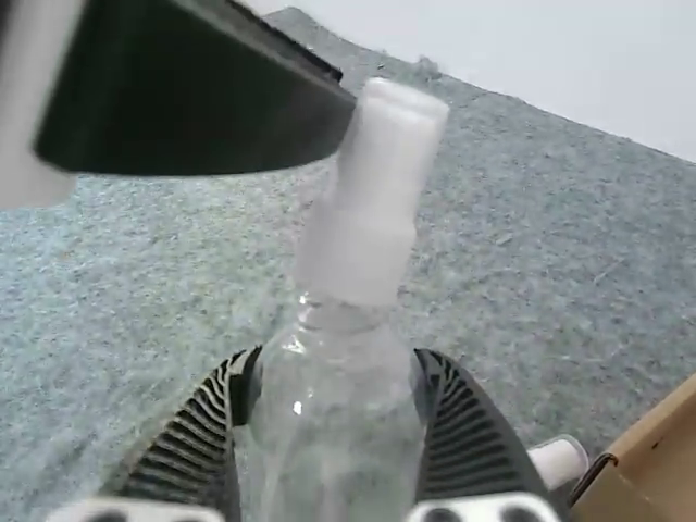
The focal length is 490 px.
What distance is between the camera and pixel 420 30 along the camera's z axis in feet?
1.85

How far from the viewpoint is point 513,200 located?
0.39 m

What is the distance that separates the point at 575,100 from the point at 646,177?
111mm

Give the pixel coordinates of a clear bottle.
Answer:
(325, 450)

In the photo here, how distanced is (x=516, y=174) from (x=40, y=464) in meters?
0.38

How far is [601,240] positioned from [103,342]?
1.121 feet

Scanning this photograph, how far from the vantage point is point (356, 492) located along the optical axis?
0.12 m

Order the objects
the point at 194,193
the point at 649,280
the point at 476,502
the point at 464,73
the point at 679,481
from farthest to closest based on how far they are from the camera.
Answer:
the point at 464,73 → the point at 194,193 → the point at 649,280 → the point at 679,481 → the point at 476,502

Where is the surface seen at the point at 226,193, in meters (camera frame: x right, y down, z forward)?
(-0.107, -0.056, 0.401)

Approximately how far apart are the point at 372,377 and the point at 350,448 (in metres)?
0.02

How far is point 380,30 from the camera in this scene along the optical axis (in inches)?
23.88

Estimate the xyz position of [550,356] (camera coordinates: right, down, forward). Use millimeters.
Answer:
(113, 56, 289)

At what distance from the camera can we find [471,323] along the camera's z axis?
1.005 ft

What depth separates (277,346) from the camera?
11.7 cm

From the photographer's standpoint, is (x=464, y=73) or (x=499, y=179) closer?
(x=499, y=179)

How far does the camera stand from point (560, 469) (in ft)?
0.77

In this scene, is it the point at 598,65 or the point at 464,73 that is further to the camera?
the point at 464,73

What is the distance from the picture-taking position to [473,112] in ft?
1.62
